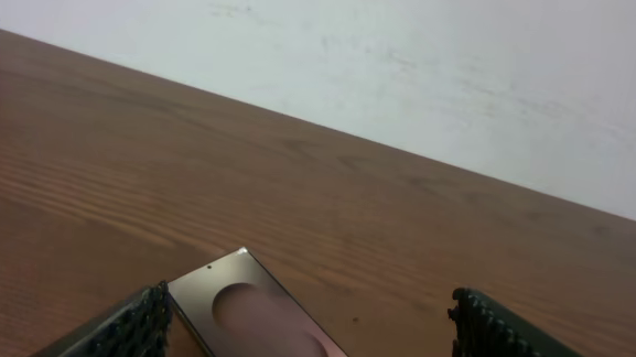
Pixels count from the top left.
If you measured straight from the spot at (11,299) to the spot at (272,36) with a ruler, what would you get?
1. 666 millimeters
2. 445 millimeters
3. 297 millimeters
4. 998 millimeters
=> 2. 445 millimeters
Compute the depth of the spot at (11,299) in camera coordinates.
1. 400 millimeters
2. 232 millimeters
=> 2. 232 millimeters
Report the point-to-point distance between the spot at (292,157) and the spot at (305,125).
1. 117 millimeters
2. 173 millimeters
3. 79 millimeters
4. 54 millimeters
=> 1. 117 millimeters
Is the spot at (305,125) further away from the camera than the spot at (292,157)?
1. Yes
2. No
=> 1. Yes
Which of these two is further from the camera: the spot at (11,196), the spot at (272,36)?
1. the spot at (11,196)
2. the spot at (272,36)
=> 2. the spot at (272,36)
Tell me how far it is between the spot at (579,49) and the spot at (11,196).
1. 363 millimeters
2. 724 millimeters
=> 2. 724 millimeters
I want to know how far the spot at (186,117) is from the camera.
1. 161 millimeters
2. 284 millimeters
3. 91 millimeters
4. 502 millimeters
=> 4. 502 millimeters
